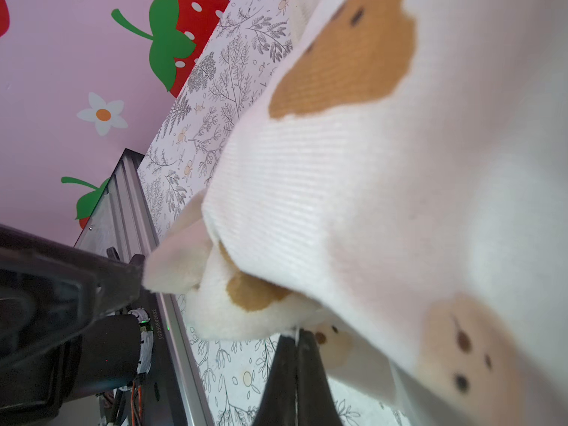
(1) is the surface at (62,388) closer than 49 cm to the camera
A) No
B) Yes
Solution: B)
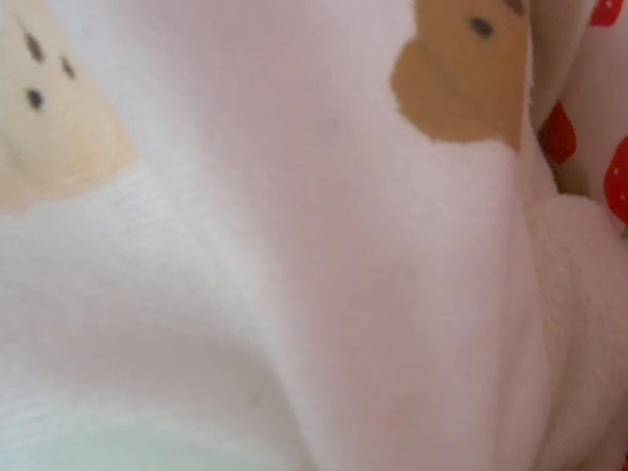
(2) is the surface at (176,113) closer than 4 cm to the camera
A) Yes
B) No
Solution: B)
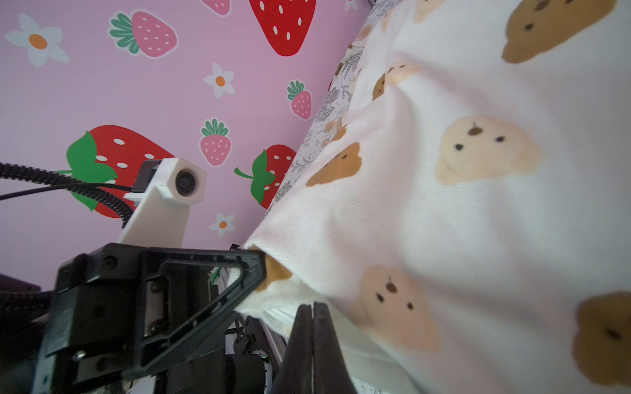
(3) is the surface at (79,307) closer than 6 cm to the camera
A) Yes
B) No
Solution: B)
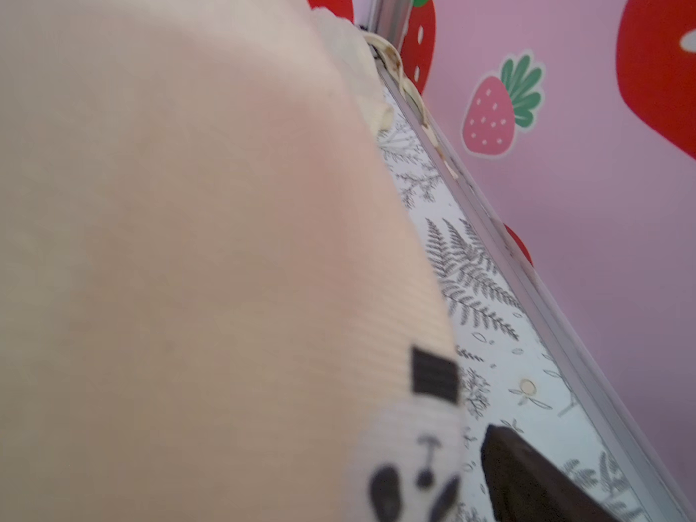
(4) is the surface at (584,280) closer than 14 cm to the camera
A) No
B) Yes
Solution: A)
